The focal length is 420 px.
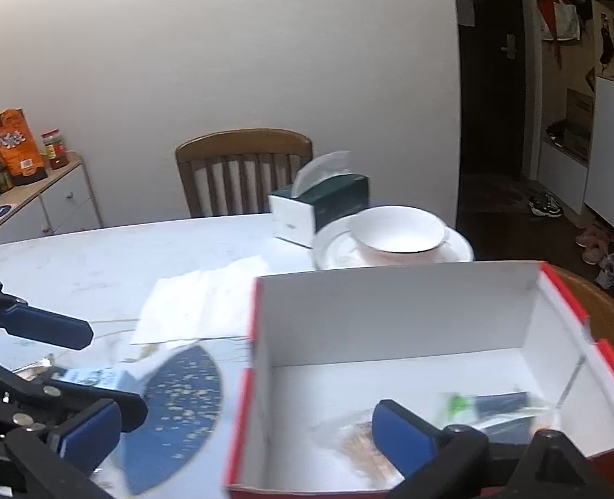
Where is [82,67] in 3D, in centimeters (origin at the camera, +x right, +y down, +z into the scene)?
(-72.5, -64.6, 118.2)

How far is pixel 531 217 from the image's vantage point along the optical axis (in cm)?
248.4

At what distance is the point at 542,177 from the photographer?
9.039 ft

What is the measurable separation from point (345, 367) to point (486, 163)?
298.7cm

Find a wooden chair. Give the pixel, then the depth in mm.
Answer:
[244,169], 1370 mm

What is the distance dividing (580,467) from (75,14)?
1.55m

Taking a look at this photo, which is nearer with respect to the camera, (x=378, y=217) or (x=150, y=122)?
(x=378, y=217)

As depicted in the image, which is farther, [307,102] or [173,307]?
[307,102]

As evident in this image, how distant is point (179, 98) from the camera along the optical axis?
1.26 m

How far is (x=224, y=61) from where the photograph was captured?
121.5cm

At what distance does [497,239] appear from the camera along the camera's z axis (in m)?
2.25

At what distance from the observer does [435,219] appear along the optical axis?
0.49 metres

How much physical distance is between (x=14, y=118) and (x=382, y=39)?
1.16 metres

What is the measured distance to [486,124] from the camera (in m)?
2.83

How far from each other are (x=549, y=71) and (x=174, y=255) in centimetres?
294.0

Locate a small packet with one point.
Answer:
[88,375]

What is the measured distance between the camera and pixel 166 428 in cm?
34.9

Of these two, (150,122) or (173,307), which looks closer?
(173,307)

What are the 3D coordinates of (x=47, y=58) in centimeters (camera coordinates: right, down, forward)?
(-85.6, -70.1, 114.9)
